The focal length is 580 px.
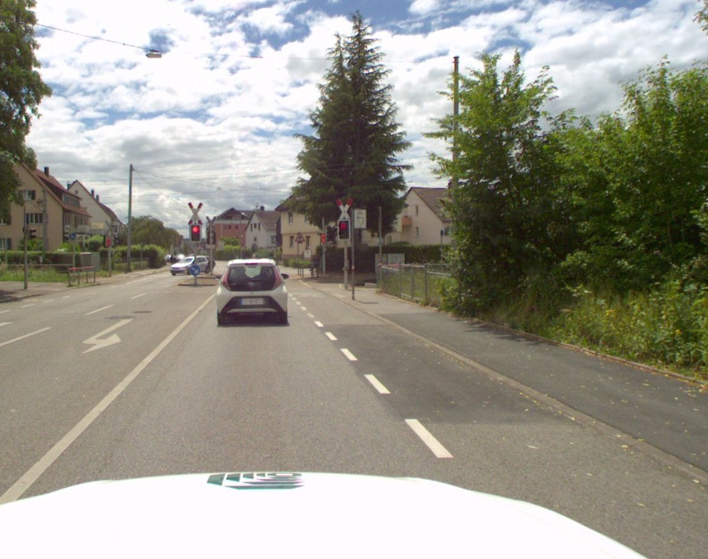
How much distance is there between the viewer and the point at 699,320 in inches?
299

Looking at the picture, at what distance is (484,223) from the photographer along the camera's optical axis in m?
13.9

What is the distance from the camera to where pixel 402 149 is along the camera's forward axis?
40.8m

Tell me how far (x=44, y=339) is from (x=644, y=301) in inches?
393

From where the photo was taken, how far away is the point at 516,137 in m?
12.8

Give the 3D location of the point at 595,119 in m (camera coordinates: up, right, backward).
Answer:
(2.56, 3.74, -10.11)

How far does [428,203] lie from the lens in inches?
2967

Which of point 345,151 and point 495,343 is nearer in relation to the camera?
point 495,343

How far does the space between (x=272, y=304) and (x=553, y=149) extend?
6.66m

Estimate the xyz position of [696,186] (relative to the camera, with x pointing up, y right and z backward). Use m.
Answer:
(1.32, 4.68, -9.22)

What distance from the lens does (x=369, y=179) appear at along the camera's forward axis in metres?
39.6

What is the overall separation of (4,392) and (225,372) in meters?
2.68

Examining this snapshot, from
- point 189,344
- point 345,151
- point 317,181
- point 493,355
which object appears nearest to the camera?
point 493,355

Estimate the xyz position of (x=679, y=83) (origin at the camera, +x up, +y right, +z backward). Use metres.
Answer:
(2.68, 4.33, -8.85)

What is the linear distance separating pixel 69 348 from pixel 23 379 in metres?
2.53

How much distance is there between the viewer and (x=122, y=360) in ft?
26.7

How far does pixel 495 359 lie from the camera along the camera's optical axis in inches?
341

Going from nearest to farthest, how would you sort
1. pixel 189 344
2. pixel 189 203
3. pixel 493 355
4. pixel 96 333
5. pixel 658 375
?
pixel 658 375
pixel 493 355
pixel 189 344
pixel 96 333
pixel 189 203

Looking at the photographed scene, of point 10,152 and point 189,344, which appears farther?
point 10,152

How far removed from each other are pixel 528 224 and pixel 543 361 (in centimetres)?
634

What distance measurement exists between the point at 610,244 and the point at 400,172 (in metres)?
30.6

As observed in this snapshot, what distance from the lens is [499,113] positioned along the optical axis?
12512 mm

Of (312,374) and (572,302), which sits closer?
(312,374)
